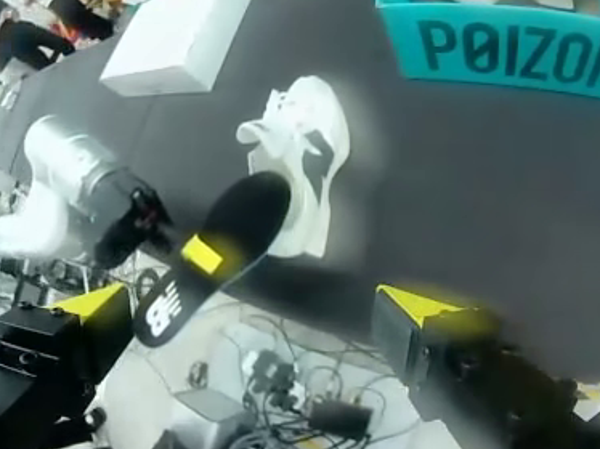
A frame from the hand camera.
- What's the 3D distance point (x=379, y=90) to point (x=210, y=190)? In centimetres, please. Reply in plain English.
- The distance is about 34.6 cm.
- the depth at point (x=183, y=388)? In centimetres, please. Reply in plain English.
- It's roughly 142.2 cm from the lens.
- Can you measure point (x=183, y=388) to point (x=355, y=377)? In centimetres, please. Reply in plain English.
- Just about 86.0 cm.
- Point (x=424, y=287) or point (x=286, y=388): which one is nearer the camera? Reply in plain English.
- Point (x=424, y=287) is the nearer one.
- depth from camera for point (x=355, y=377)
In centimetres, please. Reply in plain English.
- Depth: 104.1 cm.
